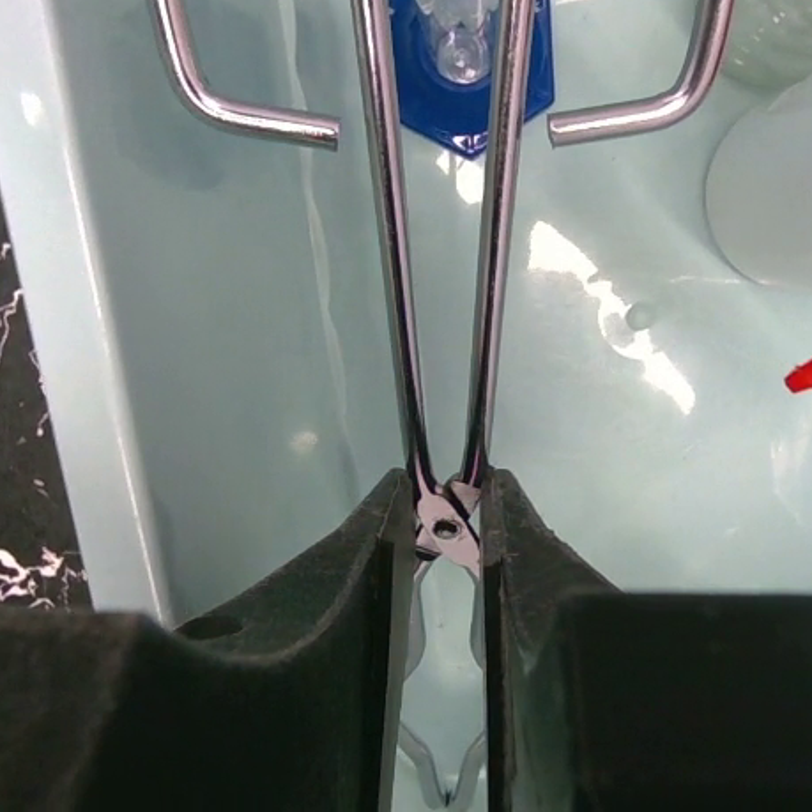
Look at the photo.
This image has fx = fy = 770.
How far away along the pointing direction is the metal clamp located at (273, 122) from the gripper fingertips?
1.0in
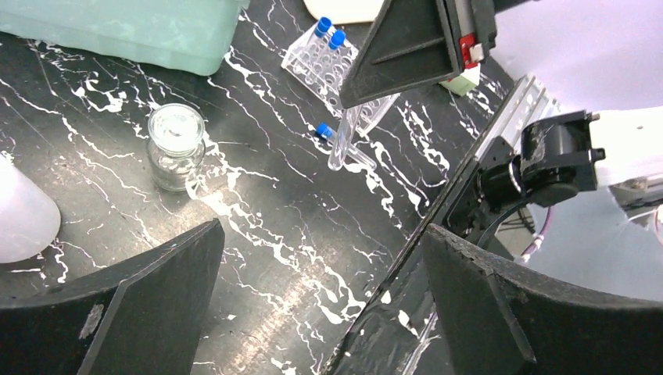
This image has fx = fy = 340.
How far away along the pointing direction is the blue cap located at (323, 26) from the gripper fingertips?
10.2in
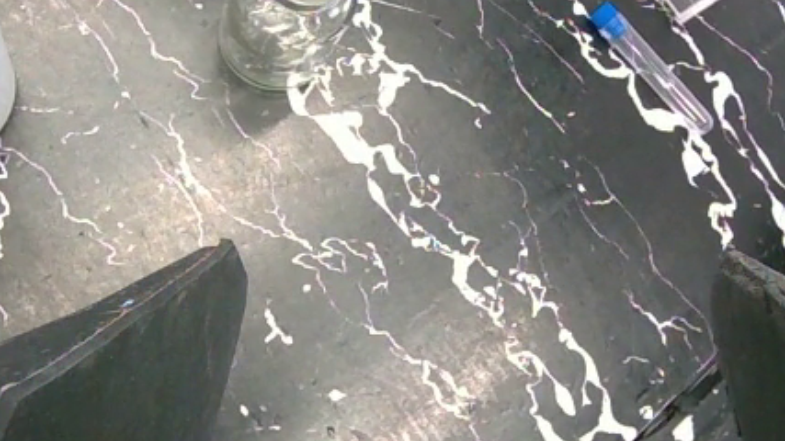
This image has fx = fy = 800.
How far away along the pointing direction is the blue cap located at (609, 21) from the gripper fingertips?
9.0in
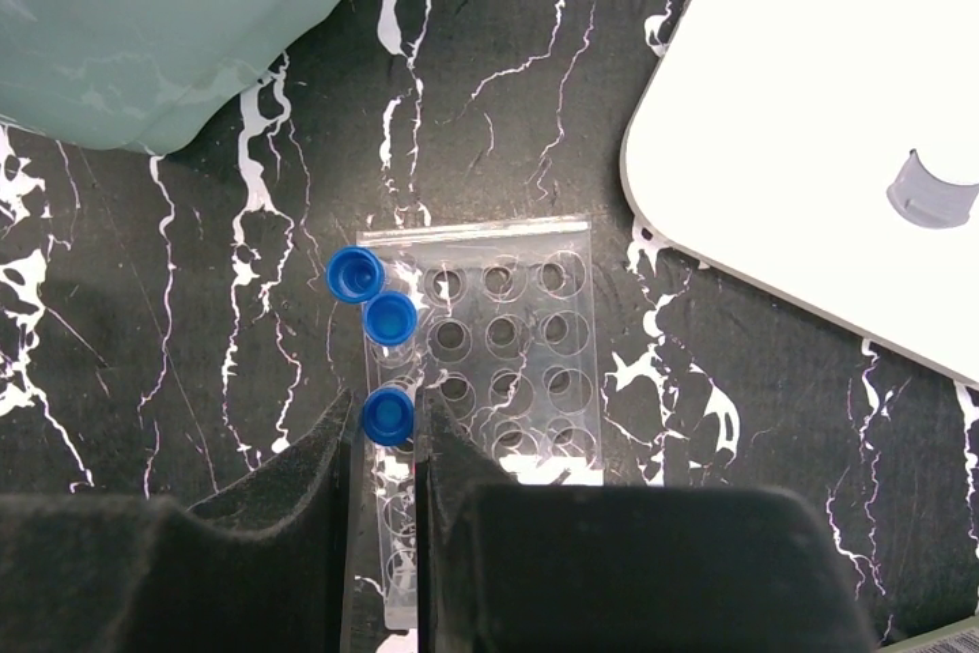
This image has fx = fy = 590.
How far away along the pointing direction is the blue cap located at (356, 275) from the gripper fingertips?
0.7in
